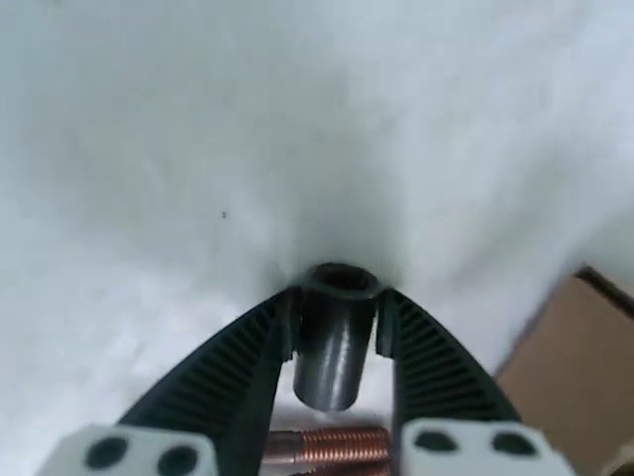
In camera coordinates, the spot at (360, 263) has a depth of 12.7 centimetres.
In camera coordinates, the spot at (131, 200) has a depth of 11.4 centimetres.
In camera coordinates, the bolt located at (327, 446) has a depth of 14.6 centimetres.
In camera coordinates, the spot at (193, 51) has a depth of 10.0 centimetres.
